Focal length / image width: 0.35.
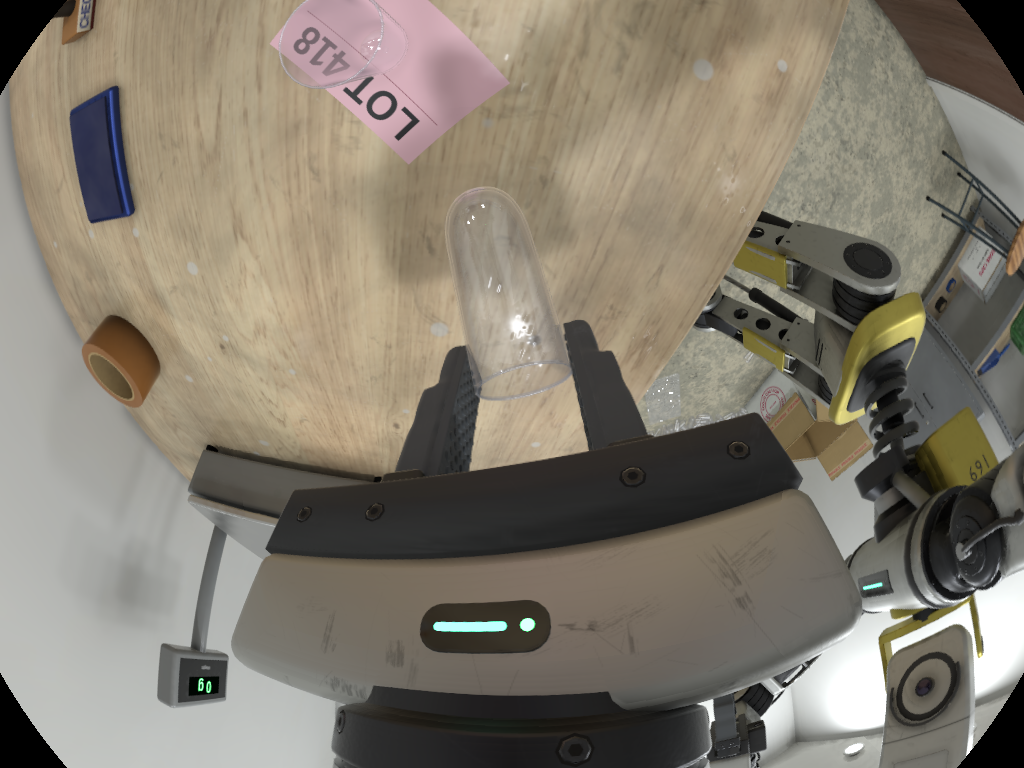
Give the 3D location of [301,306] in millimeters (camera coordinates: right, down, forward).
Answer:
(-169, -62, 245)

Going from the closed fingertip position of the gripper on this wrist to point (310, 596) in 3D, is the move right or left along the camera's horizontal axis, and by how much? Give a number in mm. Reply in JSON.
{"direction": "left", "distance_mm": 40}

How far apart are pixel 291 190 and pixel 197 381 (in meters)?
0.283

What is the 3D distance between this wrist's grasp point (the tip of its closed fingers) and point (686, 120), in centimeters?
17.8

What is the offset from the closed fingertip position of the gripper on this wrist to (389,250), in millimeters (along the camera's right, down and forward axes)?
(-87, -77, 67)

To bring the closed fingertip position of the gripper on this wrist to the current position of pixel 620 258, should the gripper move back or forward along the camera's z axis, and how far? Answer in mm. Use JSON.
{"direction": "forward", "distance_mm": 80}

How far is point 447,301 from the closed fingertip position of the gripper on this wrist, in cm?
12.4

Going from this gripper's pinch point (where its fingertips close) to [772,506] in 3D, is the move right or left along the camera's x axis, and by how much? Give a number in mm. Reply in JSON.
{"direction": "right", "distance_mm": 37}

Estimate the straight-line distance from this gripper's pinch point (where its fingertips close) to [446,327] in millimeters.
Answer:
136

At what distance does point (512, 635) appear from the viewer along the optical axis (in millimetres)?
39

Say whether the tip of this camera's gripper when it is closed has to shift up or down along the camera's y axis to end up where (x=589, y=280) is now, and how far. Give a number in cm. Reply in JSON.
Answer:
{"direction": "up", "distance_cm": 6.2}

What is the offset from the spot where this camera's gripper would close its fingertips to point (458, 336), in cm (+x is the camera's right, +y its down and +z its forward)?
(-4.7, -2.5, 12.8)

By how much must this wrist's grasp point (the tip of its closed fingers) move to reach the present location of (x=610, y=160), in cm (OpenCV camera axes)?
(5.6, -12.1, 2.7)

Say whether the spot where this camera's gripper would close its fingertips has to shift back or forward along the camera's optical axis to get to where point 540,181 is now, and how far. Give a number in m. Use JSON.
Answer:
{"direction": "forward", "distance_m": 0.038}

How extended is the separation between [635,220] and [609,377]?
0.522 ft

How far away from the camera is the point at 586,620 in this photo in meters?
0.039

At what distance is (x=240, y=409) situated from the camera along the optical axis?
1.111 feet

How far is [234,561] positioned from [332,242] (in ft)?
3.232

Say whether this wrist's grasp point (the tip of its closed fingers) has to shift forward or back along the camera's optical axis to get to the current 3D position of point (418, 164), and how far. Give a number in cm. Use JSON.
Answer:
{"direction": "forward", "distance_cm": 2.5}

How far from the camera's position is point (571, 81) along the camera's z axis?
14.2cm
